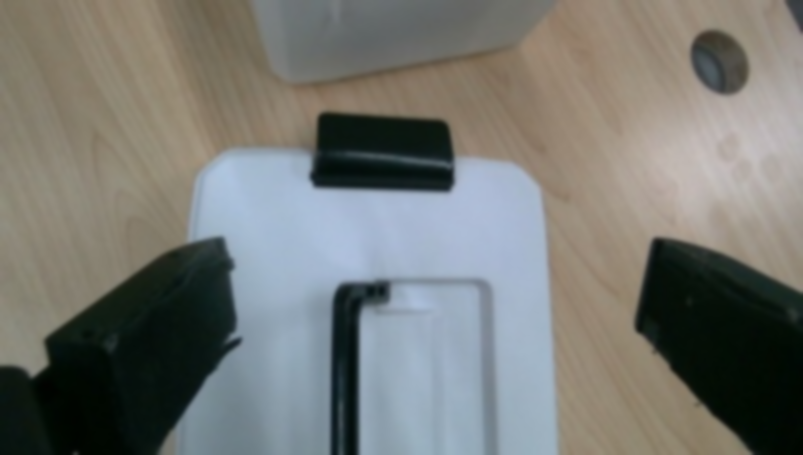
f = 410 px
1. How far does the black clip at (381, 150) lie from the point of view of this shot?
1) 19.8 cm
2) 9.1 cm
1
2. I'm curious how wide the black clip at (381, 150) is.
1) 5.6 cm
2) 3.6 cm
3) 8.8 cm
2
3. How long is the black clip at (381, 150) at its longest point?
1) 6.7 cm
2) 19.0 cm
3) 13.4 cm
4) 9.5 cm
1
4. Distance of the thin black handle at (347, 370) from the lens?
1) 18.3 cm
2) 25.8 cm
1
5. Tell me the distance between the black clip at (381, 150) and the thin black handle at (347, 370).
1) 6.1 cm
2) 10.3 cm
2
